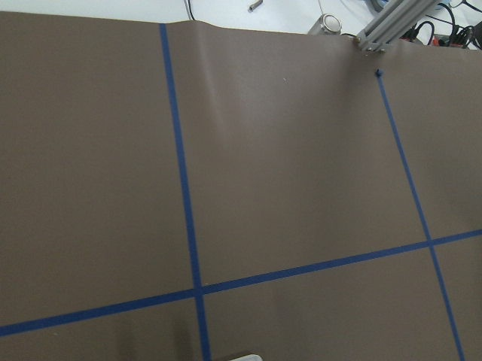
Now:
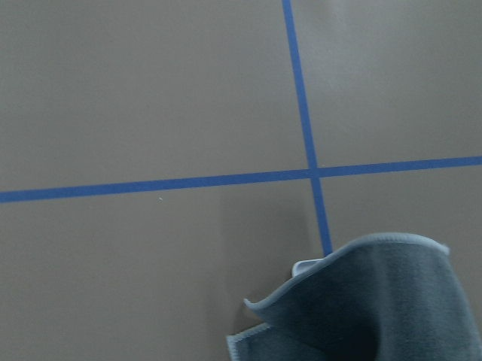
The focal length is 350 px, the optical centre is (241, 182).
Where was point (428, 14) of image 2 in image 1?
[294, 145]
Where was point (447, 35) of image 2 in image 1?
[309, 162]
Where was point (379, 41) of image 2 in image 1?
[256, 172]
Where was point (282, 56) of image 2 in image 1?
[176, 192]
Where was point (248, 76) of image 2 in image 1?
[146, 213]
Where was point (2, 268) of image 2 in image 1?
out of view
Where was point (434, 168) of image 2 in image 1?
[301, 276]
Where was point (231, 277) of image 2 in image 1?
out of view
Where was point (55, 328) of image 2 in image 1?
out of view
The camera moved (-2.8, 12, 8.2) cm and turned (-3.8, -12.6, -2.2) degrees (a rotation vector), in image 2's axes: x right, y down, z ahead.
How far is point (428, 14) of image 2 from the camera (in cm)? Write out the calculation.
In image 1: (294, 145)
Lens distortion: small
Corrected for the turn = (294, 145) rotated by (3.8, 12.6, 2.2) degrees = (380, 122)
Disparity in y = 122 - 14 = 108 px
Pixels from centre = 122 - 182 = -60 px
Depth = (focal length * move down - pixels from centre * move ahead) / disparity = (350 * 12 - (-60) * 8.2) / 108 = (4200 - (-492)) / 108 = 4692 / 108 = 43.4 cm
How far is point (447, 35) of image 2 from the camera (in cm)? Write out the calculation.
In image 1: (309, 162)
Lens distortion: small
Corrected for the turn = (309, 162) rotated by (3.8, 12.6, 2.2) degrees = (396, 141)
Disparity in y = 141 - 35 = 106 px
Pixels from centre = 141 - 182 = -41 px
Depth = (focal length * move down - pixels from centre * move ahead) / disparity = (350 * 12 - (-41) * 8.2) / 106 = (4200 - (-336.2)) / 106 = 4536.2 / 106 = 42.8 cm
